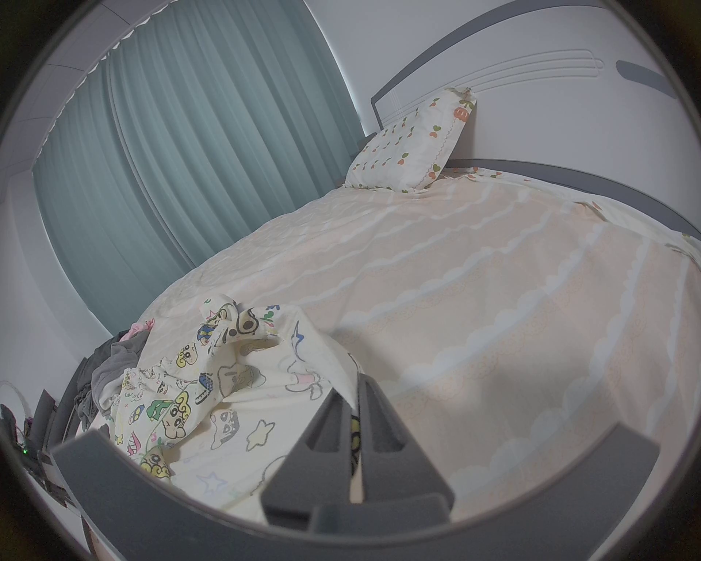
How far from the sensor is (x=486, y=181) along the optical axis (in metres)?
0.346

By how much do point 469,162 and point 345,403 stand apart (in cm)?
76.1

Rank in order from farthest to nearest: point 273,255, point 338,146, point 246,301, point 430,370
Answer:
point 338,146 → point 273,255 → point 246,301 → point 430,370

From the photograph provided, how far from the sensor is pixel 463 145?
50.4cm

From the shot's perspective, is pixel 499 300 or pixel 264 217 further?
pixel 264 217

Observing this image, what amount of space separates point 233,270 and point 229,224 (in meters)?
0.976

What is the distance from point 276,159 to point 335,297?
4.502 feet

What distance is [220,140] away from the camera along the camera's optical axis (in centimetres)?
94.9

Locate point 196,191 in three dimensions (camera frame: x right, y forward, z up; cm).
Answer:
(-112.4, 104.8, 64.5)

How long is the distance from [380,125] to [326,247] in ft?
3.438

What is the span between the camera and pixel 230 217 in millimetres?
1227

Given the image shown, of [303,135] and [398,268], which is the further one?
[303,135]

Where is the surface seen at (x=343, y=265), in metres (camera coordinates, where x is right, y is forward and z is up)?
(-0.012, 0.291, 0.023)

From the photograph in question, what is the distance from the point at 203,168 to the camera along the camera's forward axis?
0.993 meters

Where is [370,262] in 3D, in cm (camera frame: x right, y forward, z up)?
(2.8, 26.4, 2.5)

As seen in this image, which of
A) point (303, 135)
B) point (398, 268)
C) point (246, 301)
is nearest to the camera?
point (398, 268)

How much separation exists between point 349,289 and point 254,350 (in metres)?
0.132

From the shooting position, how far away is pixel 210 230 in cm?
121.3

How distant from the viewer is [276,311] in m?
0.122

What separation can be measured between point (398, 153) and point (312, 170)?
983 mm

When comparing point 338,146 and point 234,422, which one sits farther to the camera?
point 338,146

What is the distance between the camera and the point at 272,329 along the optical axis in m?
0.123

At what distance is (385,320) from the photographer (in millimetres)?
173
